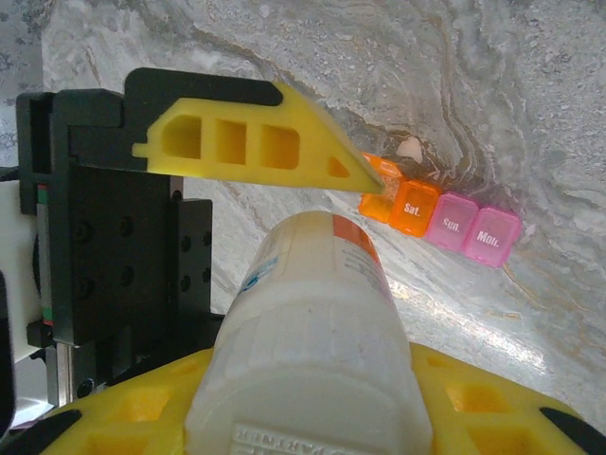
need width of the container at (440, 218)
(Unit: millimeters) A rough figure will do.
27 millimeters.
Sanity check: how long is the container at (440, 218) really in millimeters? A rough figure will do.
40 millimeters.
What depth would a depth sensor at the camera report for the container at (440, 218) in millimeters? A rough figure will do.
272 millimeters.
